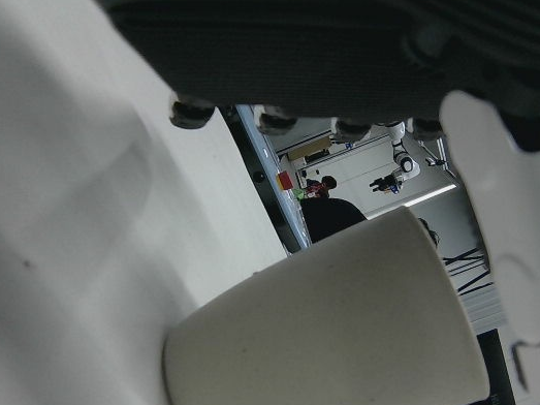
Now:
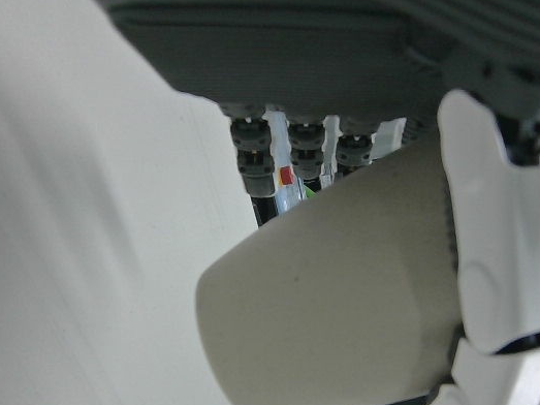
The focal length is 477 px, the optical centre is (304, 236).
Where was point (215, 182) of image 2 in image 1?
[248, 210]
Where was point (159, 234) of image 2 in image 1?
hidden
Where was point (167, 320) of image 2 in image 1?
hidden
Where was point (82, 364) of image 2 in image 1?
out of view
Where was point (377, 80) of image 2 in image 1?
on the gripper
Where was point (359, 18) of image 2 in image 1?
on the gripper
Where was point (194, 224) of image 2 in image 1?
[255, 260]
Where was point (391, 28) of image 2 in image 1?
on the gripper
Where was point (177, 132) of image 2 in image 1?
[217, 173]
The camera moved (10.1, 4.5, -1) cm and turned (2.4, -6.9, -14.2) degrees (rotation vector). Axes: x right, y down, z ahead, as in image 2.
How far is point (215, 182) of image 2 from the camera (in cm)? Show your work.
In image 1: (248, 210)
Lens distortion: small
Without the rotation = (248, 210) rotated by (-2.4, 6.9, 14.2) degrees = (311, 224)
Disparity in x = 311 - 215 = 96 px
Pixels from centre = 311 - 304 = 7 px
Depth = (focal length * move right - pixels from centre * move ahead) / disparity = (477 * 10.1 - 7 * (-1)) / 96 = (4817.7 - (-7)) / 96 = 4824.7 / 96 = 50.3 cm
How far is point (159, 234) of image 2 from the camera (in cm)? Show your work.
In image 1: hidden, so can't triangulate
Estimated depth ~ 36.8 cm
